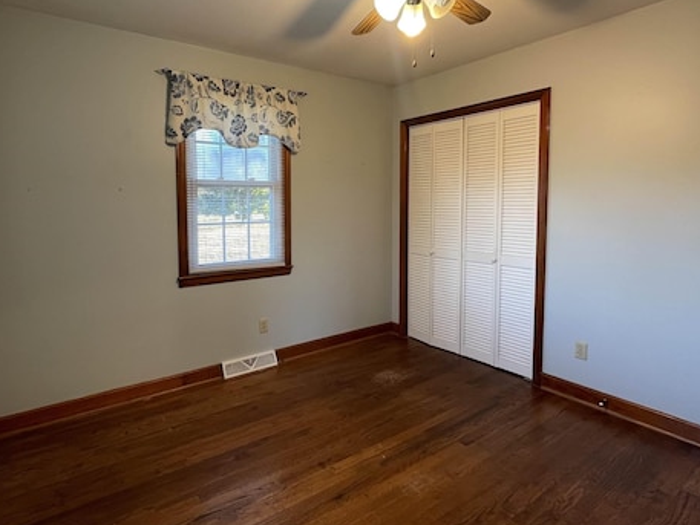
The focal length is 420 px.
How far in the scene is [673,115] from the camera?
8.11ft

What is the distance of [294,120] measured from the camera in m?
3.23

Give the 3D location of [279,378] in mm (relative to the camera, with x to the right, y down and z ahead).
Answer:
(-543, 845, 3140)

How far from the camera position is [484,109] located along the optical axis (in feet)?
10.8

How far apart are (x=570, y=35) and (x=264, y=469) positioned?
3158 millimetres

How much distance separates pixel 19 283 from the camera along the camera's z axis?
2.19m

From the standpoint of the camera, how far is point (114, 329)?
2.56 metres

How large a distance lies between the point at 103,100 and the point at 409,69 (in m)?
2.38

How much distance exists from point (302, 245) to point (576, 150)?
2036 millimetres

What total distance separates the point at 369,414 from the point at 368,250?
1641 mm

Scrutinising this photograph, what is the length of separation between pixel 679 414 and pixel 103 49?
394cm

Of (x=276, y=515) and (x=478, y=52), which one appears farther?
(x=478, y=52)

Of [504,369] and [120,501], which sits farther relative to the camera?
[504,369]

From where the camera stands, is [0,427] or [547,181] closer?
[0,427]

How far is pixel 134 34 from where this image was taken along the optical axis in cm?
241

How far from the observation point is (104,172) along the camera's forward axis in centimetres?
240

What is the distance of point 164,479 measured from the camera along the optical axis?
199 centimetres

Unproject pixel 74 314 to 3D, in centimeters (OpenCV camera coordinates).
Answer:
(-169, 32, 240)

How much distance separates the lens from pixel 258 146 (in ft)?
10.2

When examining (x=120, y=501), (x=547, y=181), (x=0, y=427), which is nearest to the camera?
(x=120, y=501)

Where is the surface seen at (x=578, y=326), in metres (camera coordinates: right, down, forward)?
(1.45, 0.40, 3.00)

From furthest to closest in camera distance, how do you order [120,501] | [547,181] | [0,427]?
[547,181] → [0,427] → [120,501]

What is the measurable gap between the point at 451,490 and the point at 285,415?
3.35 ft
